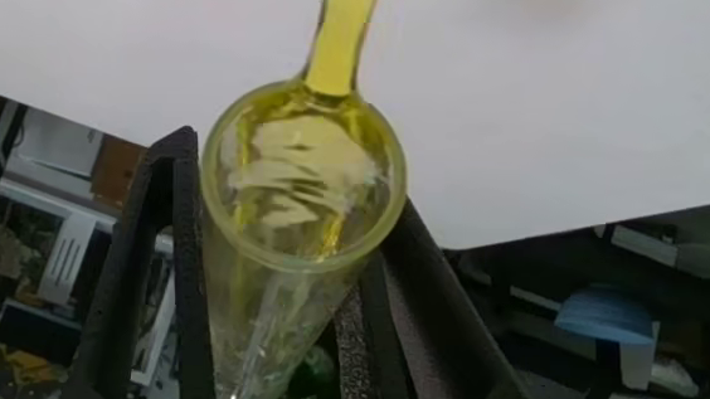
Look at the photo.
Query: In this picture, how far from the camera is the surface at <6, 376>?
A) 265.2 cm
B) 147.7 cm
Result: A
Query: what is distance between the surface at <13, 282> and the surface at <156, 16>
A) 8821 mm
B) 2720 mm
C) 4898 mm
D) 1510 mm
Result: B
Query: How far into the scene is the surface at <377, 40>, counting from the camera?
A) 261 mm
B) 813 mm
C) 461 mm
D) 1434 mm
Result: A
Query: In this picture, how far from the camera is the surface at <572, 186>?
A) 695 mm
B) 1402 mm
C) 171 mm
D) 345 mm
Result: D
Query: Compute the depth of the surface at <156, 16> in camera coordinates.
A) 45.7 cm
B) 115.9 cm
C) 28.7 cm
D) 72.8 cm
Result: C
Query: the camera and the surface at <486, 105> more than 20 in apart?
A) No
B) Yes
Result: A
